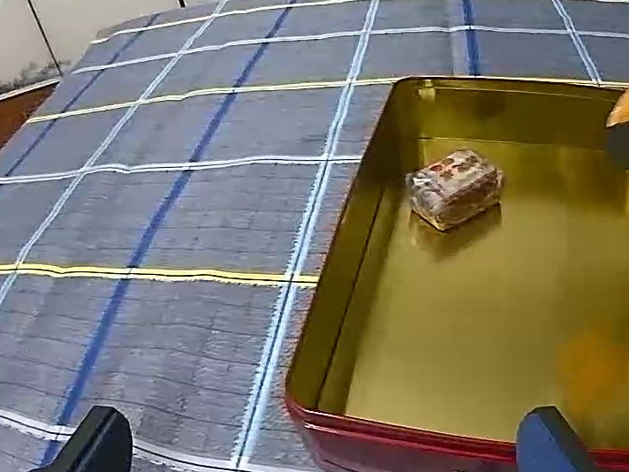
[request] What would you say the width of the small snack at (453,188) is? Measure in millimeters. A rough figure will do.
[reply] 36 mm
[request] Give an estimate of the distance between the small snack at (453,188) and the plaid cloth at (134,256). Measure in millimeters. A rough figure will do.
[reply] 198 mm
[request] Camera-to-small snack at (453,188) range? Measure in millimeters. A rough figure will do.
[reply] 287 mm
